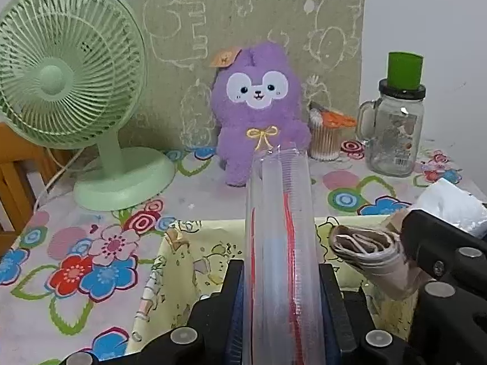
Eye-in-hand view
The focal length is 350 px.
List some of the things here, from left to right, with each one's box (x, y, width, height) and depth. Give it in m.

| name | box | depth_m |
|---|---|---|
| purple plush toy | [211, 42, 99, 144] | 0.481 |
| cotton swab container | [308, 101, 48, 60] | 0.512 |
| glass jar mug | [356, 78, 69, 99] | 0.484 |

